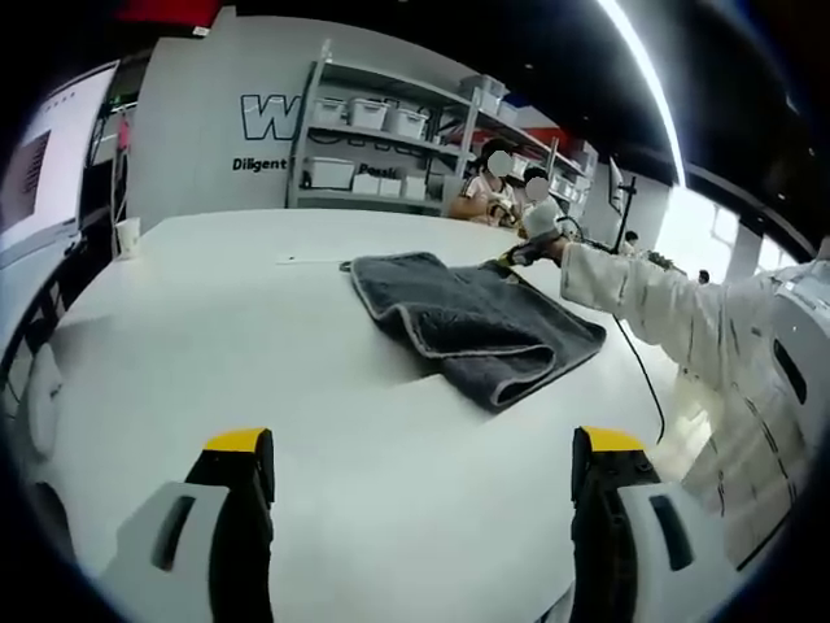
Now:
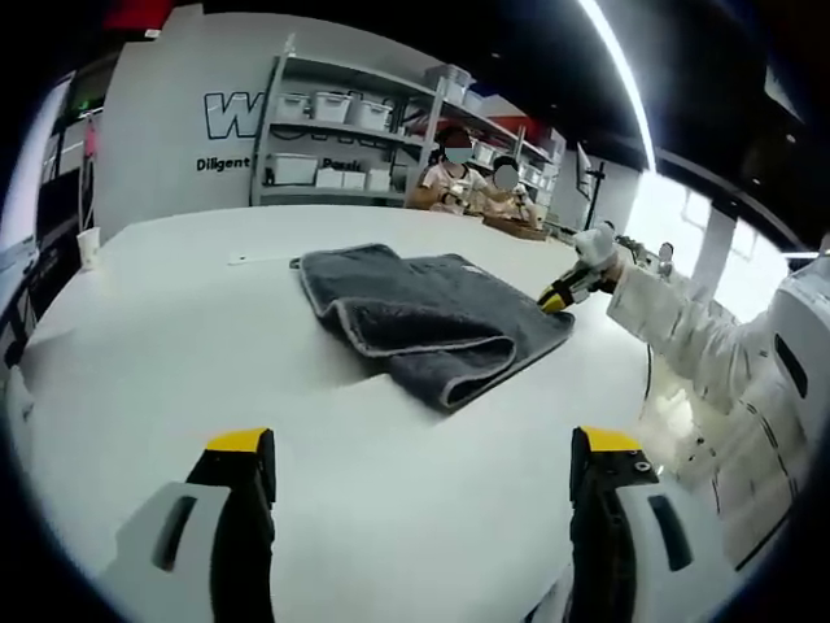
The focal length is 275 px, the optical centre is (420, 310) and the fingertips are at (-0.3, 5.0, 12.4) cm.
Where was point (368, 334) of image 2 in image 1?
[427, 337]
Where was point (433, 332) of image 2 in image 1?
[484, 338]
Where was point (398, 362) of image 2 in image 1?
[452, 364]
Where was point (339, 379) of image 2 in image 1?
[394, 378]
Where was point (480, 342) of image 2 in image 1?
[525, 349]
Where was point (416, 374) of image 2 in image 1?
[470, 376]
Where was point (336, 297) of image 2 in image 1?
[395, 301]
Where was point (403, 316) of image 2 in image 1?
[459, 321]
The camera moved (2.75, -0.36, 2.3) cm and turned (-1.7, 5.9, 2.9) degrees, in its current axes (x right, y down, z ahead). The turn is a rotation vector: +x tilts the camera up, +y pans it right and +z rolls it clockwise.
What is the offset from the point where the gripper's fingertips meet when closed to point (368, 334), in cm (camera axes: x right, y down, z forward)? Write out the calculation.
Match in image 1: (427, 337)
Lens distortion: small
Without the rotation = (427, 337) rotated by (1.7, -5.9, -2.9) degrees = (400, 329)
Parallax in x = 400 - 368 = 32 px
Pixels from centre = 400 - 420 = -20 px
Depth = (focal length * move right - pixels from centre * move ahead) / parallax = (275 * 2.75 - (-20) * 2.3) / 32 = (756.25 - (-46)) / 32 = 802.25 / 32 = 25.1 cm
Right of the camera = (x - centre x) * depth / focal length = (368 - 420) * 25.1 / 275 = -4.7 cm
Down from the camera = (y - centre y) * depth / focal length = (334 - 310) * 25.1 / 275 = 2.2 cm
From the fingertips = (right, down, depth) - fingertips = (-4.7, 2.2, 25.1) - (-0.3, 5.0, 12.4) = (-4.4, -2.8, 12.7) cm
Is that point where the fingertips would close? no
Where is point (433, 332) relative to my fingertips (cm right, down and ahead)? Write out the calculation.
Match in image 1: (484, 338)
Lens distortion: small
Without the rotation = (484, 338) rotated by (1.7, -5.9, -2.9) degrees = (456, 327)
Parallax in x = 456 - 433 = 23 px
Pixels from centre = 456 - 420 = 36 px
Depth = (focal length * move right - pixels from centre * move ahead) / parallax = (275 * 2.75 - 36 * 2.3) / 23 = (756.25 - 82.8) / 23 = 673.45 / 23 = 29.3 cm
Right of the camera = (x - centre x) * depth / focal length = (433 - 420) * 29.3 / 275 = 1.4 cm
Down from the camera = (y - centre y) * depth / focal length = (332 - 310) * 29.3 / 275 = 2.3 cm
From the fingertips = (right, down, depth) - fingertips = (1.4, 2.3, 29.3) - (-0.3, 5.0, 12.4) = (1.7, -2.7, 16.9) cm
Is that point where the fingertips would close? no
